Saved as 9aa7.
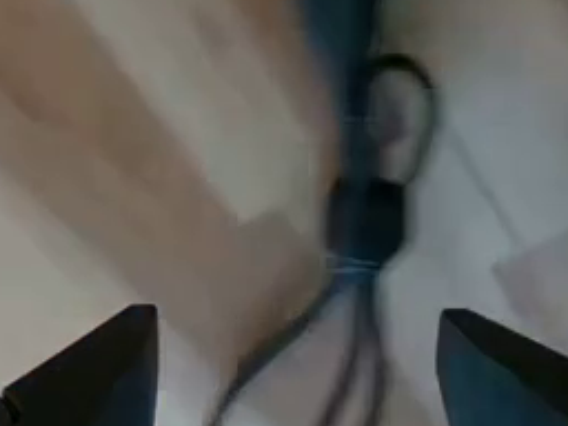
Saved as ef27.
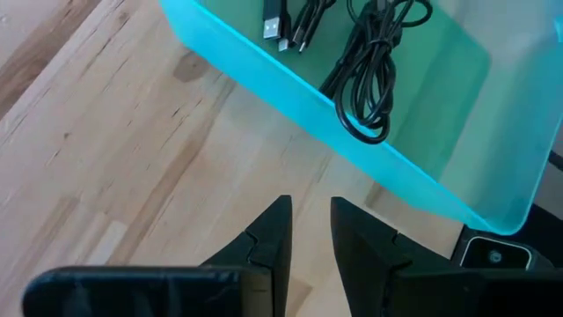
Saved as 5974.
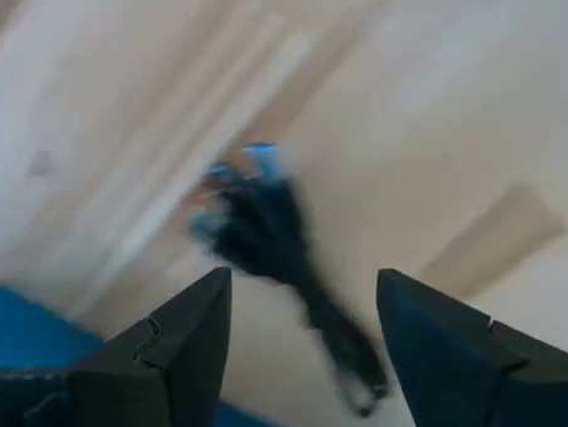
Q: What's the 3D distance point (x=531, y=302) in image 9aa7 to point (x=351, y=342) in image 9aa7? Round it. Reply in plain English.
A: The distance is about 5 cm.
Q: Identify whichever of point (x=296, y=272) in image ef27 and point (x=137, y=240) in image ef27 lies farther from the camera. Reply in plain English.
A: My answer is point (x=296, y=272) in image ef27.
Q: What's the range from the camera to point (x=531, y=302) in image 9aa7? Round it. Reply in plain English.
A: The camera is 18 cm from point (x=531, y=302) in image 9aa7.
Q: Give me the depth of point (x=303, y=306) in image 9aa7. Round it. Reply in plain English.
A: Estimated at 18 cm.
